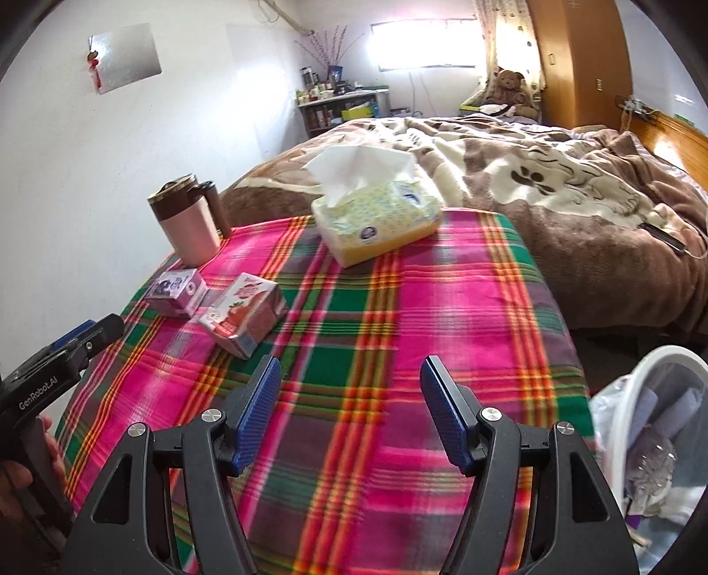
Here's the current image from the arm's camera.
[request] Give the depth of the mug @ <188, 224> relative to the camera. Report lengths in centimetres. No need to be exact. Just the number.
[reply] 34
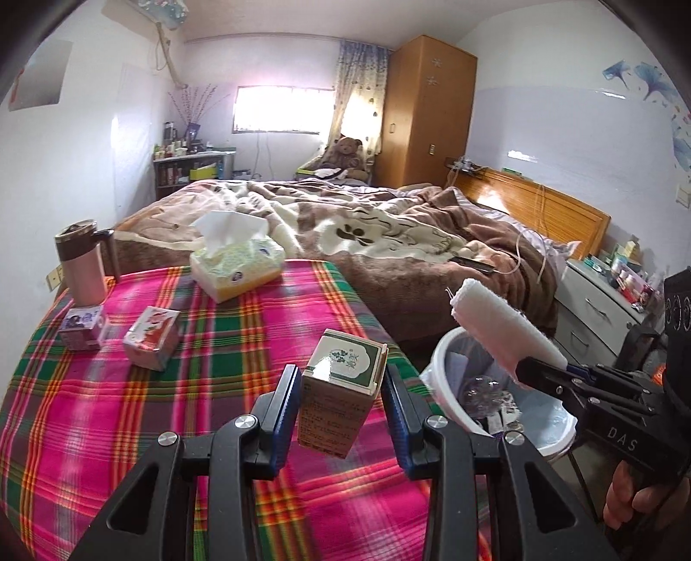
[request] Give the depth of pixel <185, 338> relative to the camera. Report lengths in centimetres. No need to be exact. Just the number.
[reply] 29
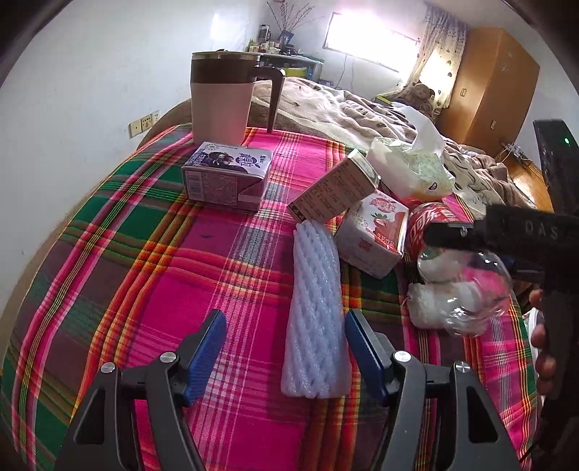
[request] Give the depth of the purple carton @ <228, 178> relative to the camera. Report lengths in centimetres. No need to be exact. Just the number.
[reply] 16
